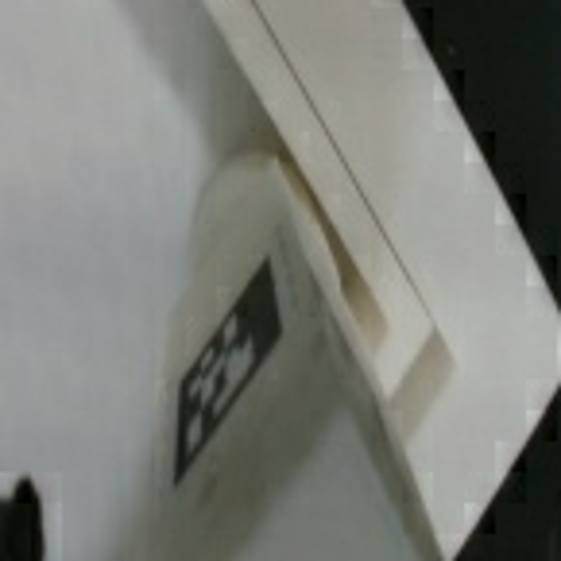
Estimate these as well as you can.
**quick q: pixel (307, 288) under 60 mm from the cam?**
no

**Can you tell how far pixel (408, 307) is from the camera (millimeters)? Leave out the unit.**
132

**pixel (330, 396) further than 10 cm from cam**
no

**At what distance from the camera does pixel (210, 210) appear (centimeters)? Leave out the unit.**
14.3

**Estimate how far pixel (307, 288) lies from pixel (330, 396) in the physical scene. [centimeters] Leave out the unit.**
2.0

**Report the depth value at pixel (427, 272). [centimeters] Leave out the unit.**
13.0

